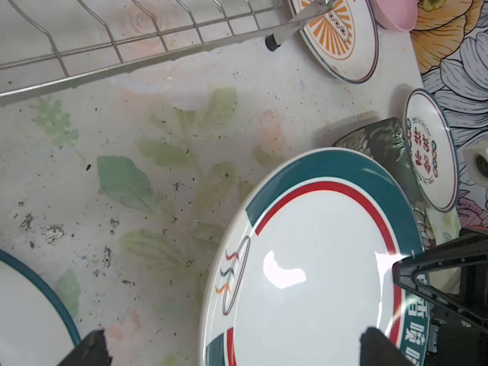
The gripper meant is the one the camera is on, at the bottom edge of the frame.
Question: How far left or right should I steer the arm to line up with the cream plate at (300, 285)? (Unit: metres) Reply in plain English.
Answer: The horizontal offset in the image from the tool tip to the cream plate at (300, 285) is 0.043 m to the right.

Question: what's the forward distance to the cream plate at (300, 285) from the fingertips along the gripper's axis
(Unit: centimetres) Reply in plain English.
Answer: Measured along the approach axis, the fingertips are short of the cream plate at (300, 285) by 9.2 cm.

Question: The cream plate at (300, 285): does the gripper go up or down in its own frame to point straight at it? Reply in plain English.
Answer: For pointing at the cream plate at (300, 285), the required vertical shift in gripper coordinates is down.

